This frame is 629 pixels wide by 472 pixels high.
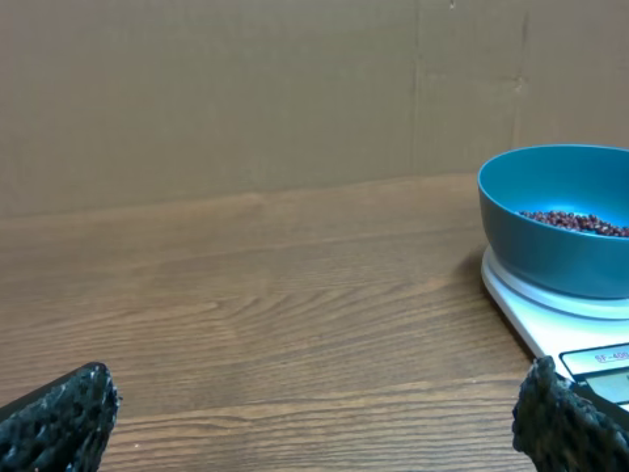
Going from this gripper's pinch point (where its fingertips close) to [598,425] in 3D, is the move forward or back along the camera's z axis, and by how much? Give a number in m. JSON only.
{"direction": "back", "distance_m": 0.025}

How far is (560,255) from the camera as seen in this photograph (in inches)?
10.89

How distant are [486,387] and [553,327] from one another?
0.07 meters

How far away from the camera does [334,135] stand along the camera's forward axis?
0.59 m

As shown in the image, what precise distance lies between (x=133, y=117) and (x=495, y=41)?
0.48 metres

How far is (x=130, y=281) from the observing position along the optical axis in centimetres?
44.7

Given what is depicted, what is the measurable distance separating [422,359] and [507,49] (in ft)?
1.46

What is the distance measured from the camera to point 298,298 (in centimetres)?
39.6

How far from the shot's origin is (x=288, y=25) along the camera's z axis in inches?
20.61

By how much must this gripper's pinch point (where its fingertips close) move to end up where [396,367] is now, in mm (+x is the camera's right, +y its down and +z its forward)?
(60, 64, 218)

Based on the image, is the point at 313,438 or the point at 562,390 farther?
the point at 313,438

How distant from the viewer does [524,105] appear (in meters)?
0.58

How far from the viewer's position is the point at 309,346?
341mm

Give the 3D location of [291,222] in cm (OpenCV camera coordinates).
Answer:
(-2.8, -1.7, 52.8)

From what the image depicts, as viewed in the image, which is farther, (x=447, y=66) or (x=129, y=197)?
(x=129, y=197)

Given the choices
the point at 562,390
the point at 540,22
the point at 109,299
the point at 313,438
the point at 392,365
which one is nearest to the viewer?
the point at 562,390

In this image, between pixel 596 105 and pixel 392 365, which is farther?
pixel 596 105

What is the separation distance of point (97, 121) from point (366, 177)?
14.64 inches

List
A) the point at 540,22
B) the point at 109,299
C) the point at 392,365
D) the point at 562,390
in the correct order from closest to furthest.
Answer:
the point at 562,390 → the point at 392,365 → the point at 109,299 → the point at 540,22

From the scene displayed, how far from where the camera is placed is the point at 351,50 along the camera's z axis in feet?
1.78

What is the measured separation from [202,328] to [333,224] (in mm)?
207

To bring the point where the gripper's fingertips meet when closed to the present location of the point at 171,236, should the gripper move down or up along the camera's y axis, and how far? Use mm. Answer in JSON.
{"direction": "up", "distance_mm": 33}

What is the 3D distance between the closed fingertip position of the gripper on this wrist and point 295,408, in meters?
0.21

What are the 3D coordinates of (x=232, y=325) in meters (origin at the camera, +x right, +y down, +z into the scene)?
(-0.071, 0.078, 0.372)

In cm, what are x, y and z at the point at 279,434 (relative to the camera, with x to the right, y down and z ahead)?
(-2.3, 12.9, 27.6)

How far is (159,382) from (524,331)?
0.28 m

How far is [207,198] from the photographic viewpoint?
613 mm
